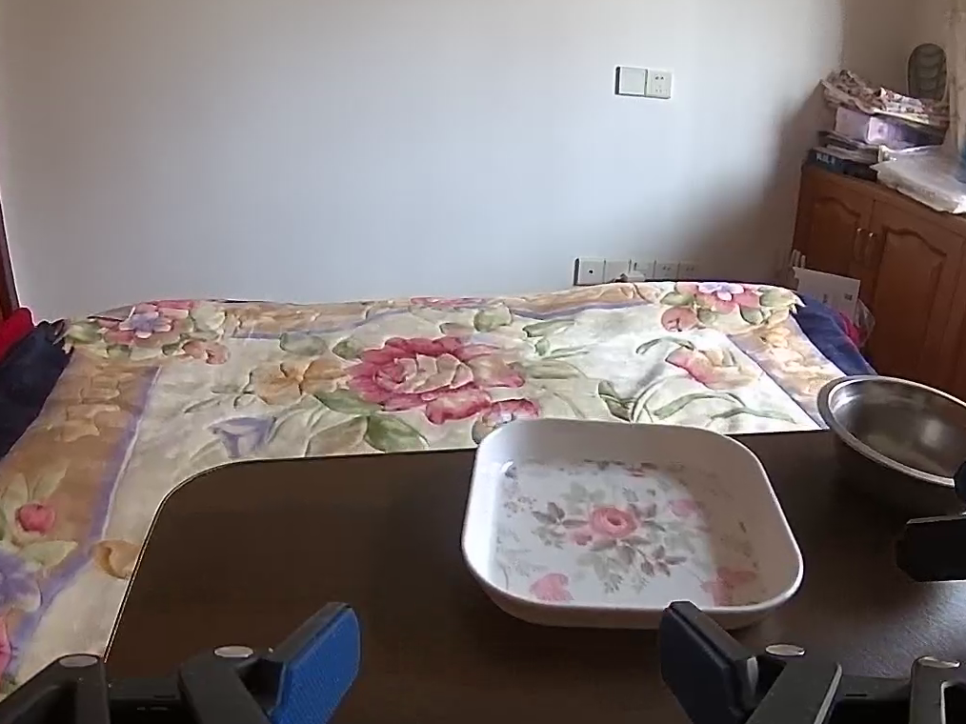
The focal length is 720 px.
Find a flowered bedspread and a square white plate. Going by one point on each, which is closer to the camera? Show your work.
Flowered bedspread: pixel (165, 392), depth ≈ 93.2 cm
Square white plate: pixel (589, 521), depth ≈ 33.8 cm
Compare the depths: 33.8 < 93.2
Closer: square white plate
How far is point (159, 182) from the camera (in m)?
1.667
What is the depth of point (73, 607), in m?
0.569
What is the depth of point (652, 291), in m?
1.339
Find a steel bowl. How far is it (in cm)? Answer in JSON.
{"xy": [900, 434], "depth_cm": 41.0}
